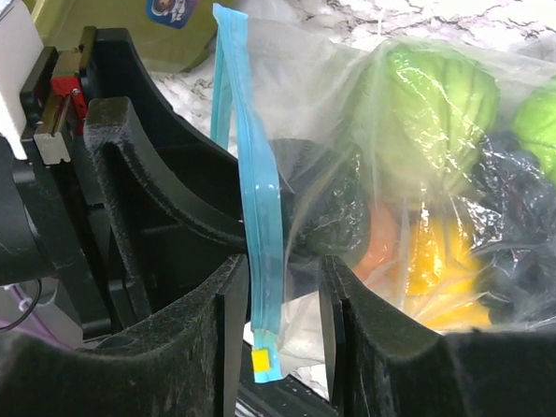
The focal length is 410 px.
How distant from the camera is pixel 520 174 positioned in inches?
7.85

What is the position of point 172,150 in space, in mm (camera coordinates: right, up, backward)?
(-48, 27, -189)

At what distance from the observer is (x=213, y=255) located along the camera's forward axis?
0.490 ft

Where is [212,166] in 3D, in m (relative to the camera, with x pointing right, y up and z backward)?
(-0.031, 0.020, -0.199)

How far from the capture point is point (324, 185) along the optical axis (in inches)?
7.02

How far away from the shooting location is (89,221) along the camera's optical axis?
0.14 m

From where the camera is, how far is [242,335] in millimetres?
130

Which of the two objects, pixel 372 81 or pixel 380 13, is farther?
pixel 380 13

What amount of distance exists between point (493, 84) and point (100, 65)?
19.4cm

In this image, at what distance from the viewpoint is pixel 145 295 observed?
136 mm

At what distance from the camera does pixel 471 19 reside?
0.864 ft

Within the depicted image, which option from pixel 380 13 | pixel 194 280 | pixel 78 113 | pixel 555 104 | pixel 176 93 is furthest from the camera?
pixel 176 93

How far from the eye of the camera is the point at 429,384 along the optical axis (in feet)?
0.13

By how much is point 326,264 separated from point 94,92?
96 millimetres

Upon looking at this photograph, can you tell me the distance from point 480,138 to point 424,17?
4.81 inches

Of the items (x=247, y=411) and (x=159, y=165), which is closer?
(x=159, y=165)

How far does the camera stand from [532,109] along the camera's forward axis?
20.2cm

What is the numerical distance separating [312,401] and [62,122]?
0.34 metres

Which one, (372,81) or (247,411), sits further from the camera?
(247,411)

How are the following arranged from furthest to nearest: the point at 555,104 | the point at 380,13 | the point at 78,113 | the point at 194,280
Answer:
the point at 380,13 > the point at 555,104 > the point at 194,280 > the point at 78,113

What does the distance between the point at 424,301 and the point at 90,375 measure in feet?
0.64

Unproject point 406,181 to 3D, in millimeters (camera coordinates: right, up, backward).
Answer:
(67, 14, -208)

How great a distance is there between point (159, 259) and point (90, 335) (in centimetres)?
4.3
